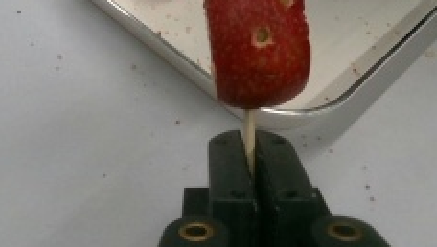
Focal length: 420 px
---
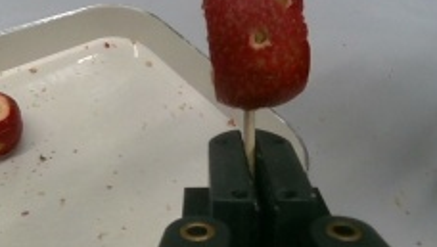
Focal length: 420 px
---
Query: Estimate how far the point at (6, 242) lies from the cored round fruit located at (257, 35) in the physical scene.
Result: The cored round fruit located at (257, 35) and the point at (6, 242) are 127 millimetres apart.
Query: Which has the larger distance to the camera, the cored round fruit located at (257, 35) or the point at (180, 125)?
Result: Ranking the cored round fruit located at (257, 35) and the point at (180, 125) by depth, the farther comes out as the point at (180, 125).
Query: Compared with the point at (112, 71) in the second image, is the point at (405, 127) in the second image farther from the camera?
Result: yes
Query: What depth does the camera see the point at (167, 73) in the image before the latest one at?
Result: The photo places the point at (167, 73) in the image before the latest one at a depth of 168 millimetres.
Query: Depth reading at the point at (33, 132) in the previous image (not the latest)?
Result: The distance from the camera to the point at (33, 132) in the previous image (not the latest) is 146 millimetres.
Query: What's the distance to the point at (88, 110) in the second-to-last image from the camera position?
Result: The distance from the camera to the point at (88, 110) in the second-to-last image is 154 millimetres.
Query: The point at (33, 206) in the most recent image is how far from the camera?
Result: The distance from the camera to the point at (33, 206) in the most recent image comes out to 158 millimetres.
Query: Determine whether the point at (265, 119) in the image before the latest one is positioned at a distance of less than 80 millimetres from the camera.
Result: no
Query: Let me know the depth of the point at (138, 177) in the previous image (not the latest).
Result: The point at (138, 177) in the previous image (not the latest) lies at roughly 140 millimetres from the camera.
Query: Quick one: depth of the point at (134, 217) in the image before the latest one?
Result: The point at (134, 217) in the image before the latest one appears at a camera distance of 131 millimetres.
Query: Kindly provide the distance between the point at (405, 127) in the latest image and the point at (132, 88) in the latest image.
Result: The 3D distance between the point at (405, 127) in the latest image and the point at (132, 88) in the latest image comes to 163 millimetres.
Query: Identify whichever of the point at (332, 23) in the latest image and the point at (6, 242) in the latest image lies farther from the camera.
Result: Ranking the point at (332, 23) in the latest image and the point at (6, 242) in the latest image by depth, the farther comes out as the point at (332, 23) in the latest image.
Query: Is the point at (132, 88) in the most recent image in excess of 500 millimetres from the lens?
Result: no
